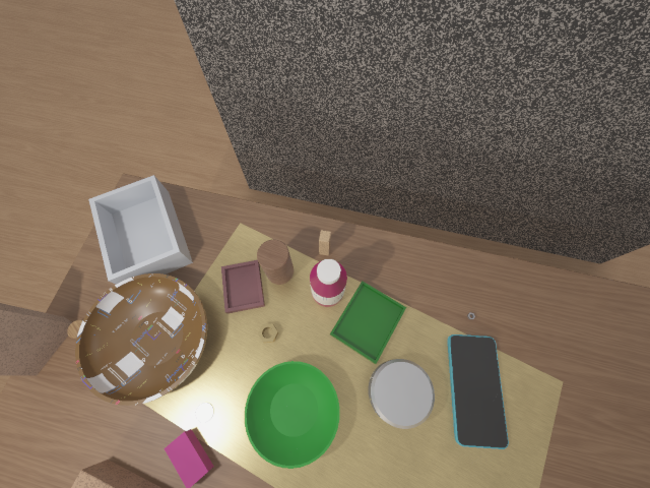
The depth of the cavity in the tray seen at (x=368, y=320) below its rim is 0.8 cm.
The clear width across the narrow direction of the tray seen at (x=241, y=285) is 4.8 cm.
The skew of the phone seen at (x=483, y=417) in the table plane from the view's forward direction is 3 degrees.
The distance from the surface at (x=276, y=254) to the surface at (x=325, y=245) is 8.2 cm.
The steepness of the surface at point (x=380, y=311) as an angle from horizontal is 0 degrees.
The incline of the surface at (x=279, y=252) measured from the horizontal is 0 degrees.
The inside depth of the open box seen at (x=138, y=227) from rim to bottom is 4.5 cm.
